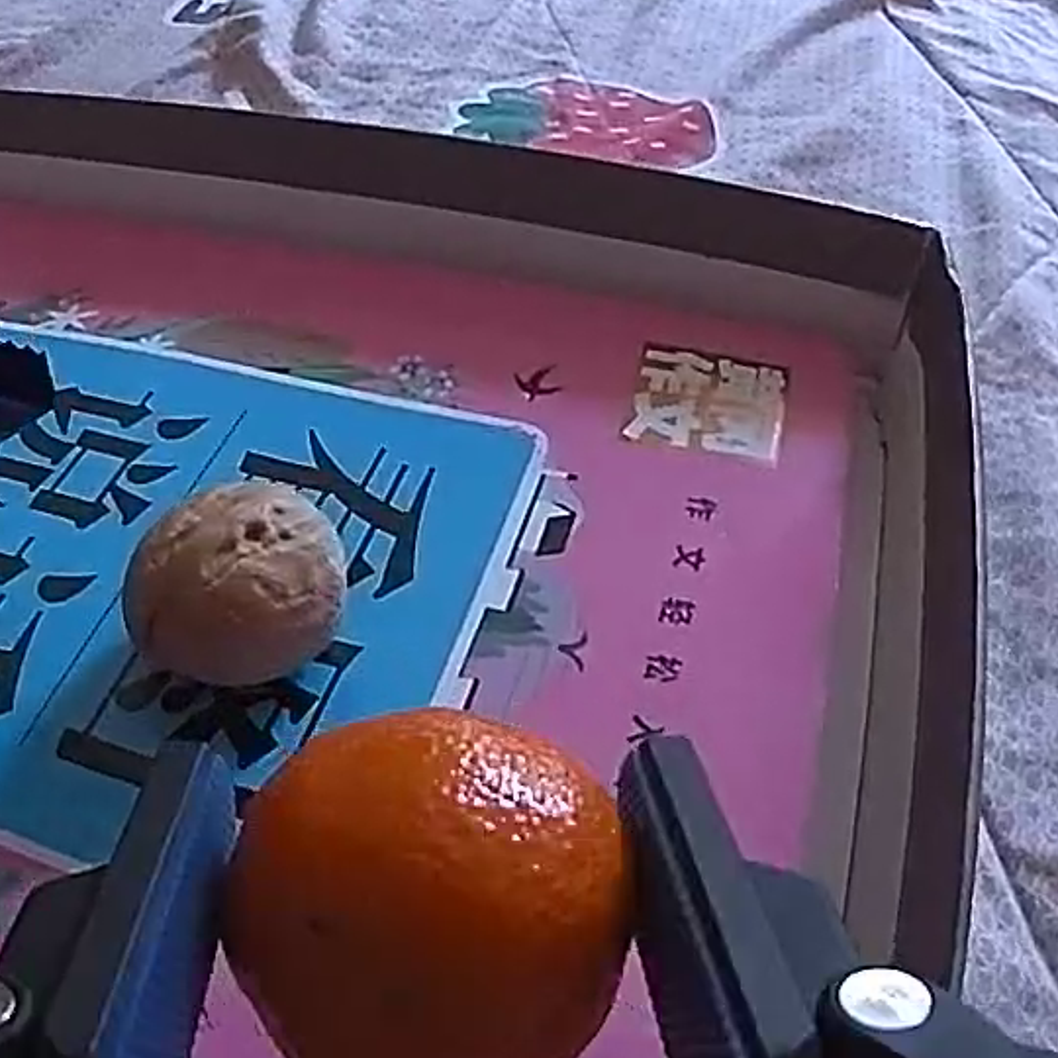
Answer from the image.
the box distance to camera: 0.206 m
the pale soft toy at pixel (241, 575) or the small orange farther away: the pale soft toy
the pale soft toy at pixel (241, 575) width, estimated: 0.033 m
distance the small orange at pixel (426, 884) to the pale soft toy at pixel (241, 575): 0.080 m
